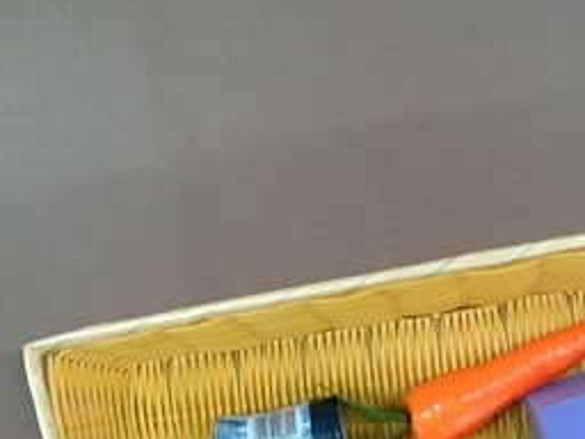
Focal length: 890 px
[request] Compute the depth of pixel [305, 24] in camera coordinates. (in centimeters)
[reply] 56.1 cm, roughly.
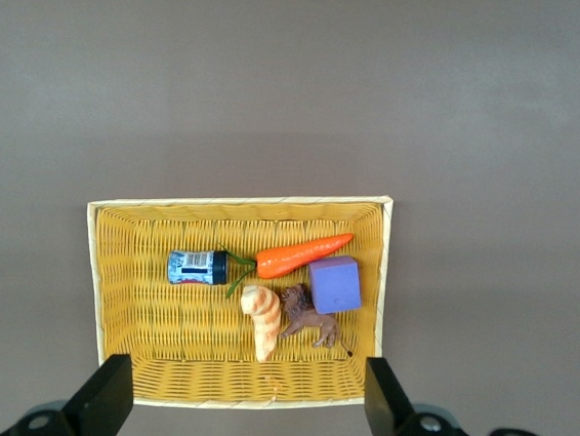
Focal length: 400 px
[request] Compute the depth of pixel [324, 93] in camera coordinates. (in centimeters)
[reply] 55.2 cm, roughly.
